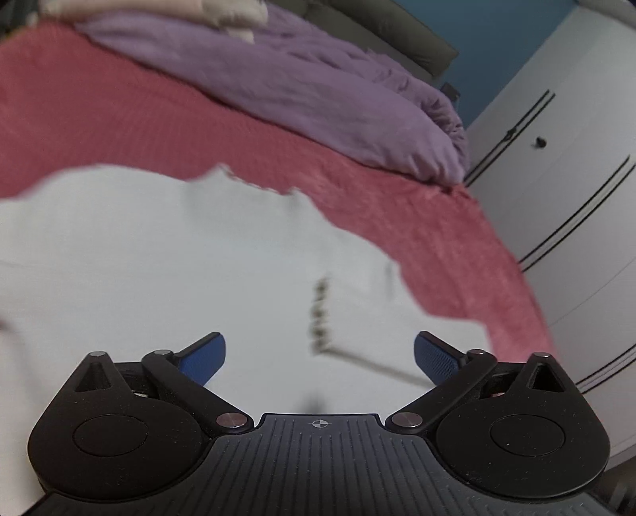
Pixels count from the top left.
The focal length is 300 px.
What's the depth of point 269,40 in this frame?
57.6 centimetres.
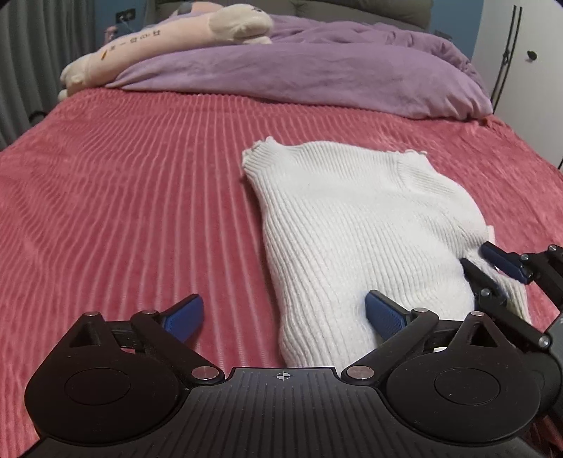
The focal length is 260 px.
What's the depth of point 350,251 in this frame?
15.5 centimetres.
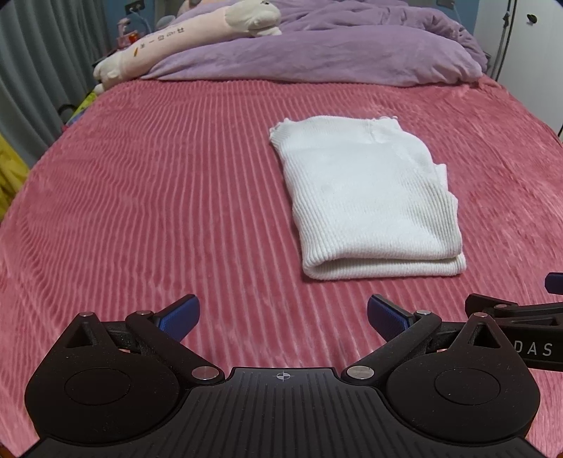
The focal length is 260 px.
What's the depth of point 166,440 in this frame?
3.7 centimetres.
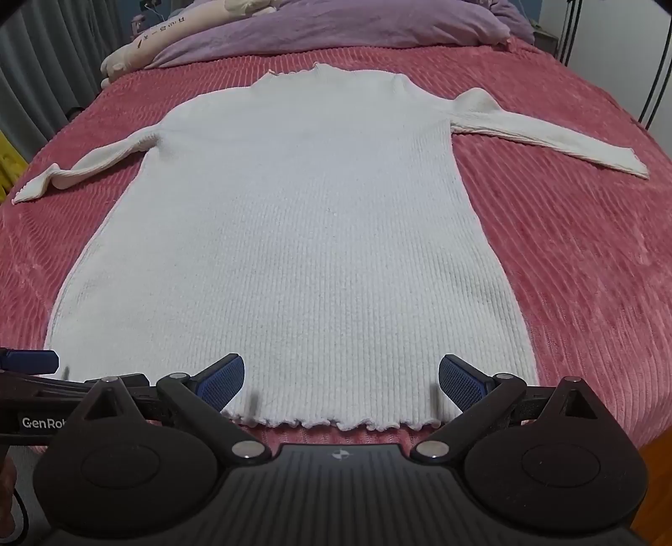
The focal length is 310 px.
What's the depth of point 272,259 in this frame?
22.7 centimetres.
